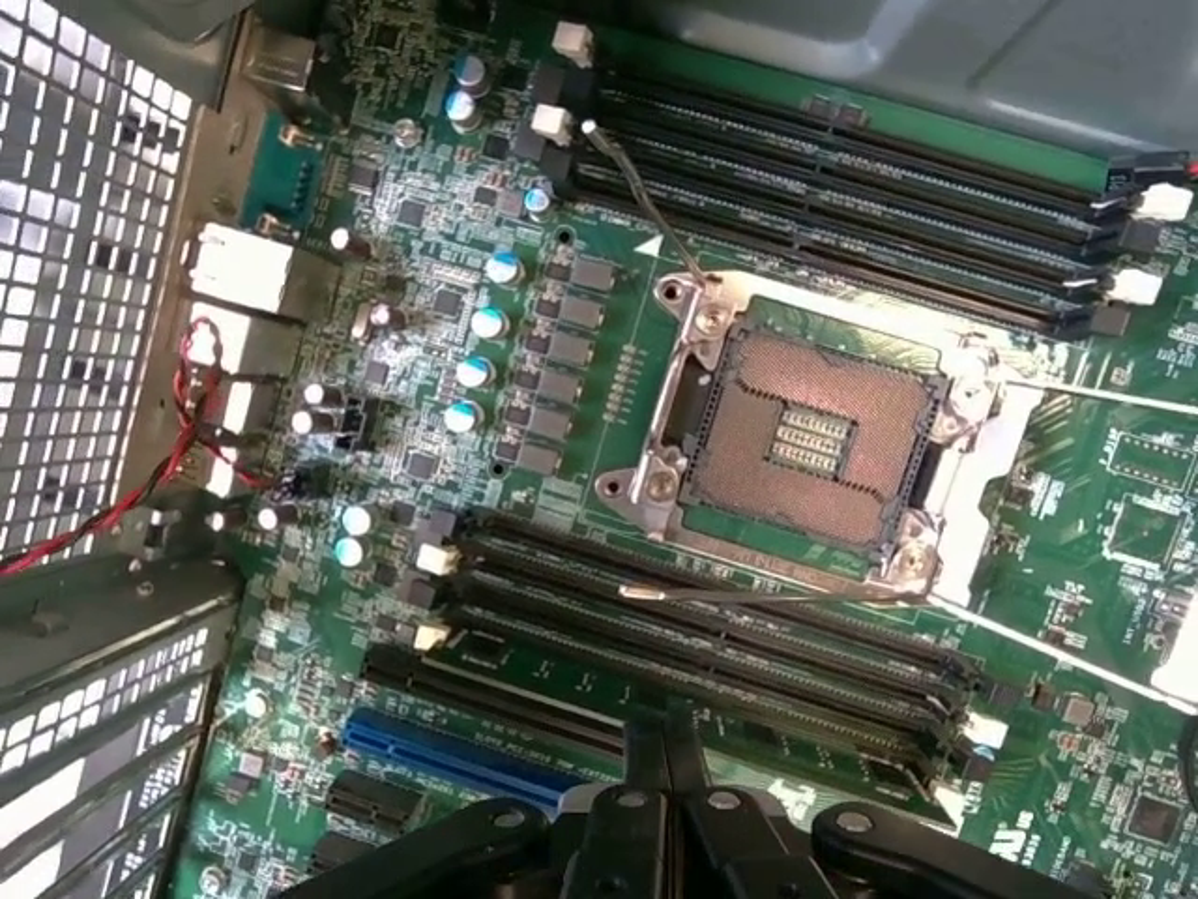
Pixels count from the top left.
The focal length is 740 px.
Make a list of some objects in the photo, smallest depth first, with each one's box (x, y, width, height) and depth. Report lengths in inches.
1. black RAM slot: [603, 66, 494, 153], 7.4 in
2. black RAM slot: [631, 150, 438, 144], 7.5 in
3. silver cylindrical capacitor: [453, 52, 39, 47], 7.6 in
4. silver cylindrical capacitor: [446, 90, 37, 43], 7.6 in
5. silver cylindrical capacitor: [329, 227, 44, 33], 7.7 in
6. red and black wire: [0, 317, 268, 258], 7.7 in
7. black RAM slot: [601, 105, 500, 153], 7.7 in
8. black RAM slot: [571, 176, 520, 163], 7.7 in
9. green computer motherboard: [174, 0, 1024, 899], 7.8 in
10. silver cylindrical capacitor: [303, 382, 43, 26], 7.8 in
11. silver cylindrical capacitor: [290, 408, 49, 28], 7.9 in
12. black RAM slot: [459, 553, 511, 166], 7.9 in
13. silver cylindrical capacitor: [256, 504, 45, 28], 8.0 in
14. black RAM slot: [462, 509, 519, 175], 8.0 in
15. black RAM slot: [462, 581, 489, 155], 8.0 in
16. black RAM slot: [361, 644, 262, 113], 8.1 in
17. black RAM slot: [449, 607, 485, 178], 8.1 in
18. blue PCIe slot: [343, 708, 241, 105], 8.2 in
19. black RAM slot: [326, 770, 99, 62], 8.3 in
20. black RAM slot: [309, 832, 67, 43], 8.4 in

